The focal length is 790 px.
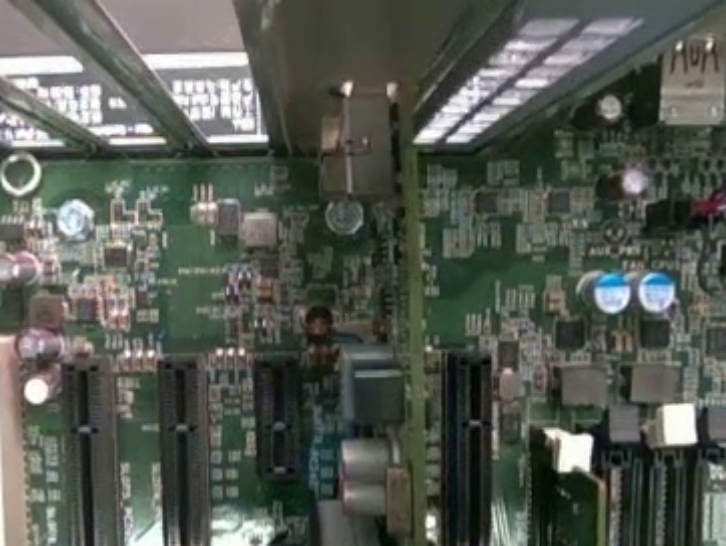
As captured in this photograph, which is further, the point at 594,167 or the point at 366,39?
the point at 594,167

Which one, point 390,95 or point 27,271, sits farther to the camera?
point 27,271

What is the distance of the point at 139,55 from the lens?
93 mm

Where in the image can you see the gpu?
[408, 434]

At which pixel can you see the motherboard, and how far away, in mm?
[169, 251], 169 mm

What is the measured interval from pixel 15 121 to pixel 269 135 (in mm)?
46

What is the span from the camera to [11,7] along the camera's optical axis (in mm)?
77

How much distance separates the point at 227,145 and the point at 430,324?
0.06m

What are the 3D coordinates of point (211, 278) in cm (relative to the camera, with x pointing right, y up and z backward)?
(-3.3, -0.1, -17.0)

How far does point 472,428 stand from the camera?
0.548ft

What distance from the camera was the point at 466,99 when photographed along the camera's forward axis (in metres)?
0.12

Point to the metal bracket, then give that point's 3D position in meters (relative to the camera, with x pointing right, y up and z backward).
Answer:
(357, 131), at (-0.001, 0.021, -0.120)

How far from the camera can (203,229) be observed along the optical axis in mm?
170

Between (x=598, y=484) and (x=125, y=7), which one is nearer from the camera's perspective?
(x=125, y=7)

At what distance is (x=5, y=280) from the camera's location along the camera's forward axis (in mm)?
157

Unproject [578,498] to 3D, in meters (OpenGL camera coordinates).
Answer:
(0.042, -0.044, -0.156)

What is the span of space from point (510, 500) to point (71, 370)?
0.10 m

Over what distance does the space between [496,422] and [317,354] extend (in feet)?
0.14

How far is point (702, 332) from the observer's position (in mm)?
179

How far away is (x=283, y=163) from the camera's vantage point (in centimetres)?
17.1
